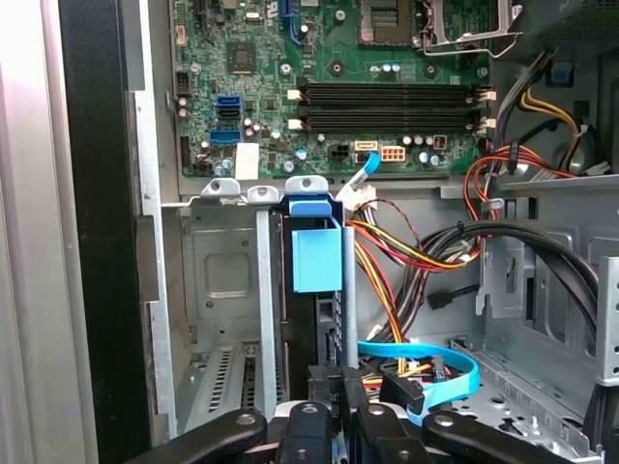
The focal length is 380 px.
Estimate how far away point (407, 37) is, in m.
0.29
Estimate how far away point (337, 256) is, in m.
0.16
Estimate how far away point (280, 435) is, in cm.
10.3
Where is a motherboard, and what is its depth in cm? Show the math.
Location: (293, 87)
Opposite edges: (175, 89), (487, 89)
Span in pixels = 487 - 175 = 312 px
Real span ≈ 23.3 cm
Depth = focal length * real span / span in pixels = 380 * 23.3 / 312 = 28.4 cm
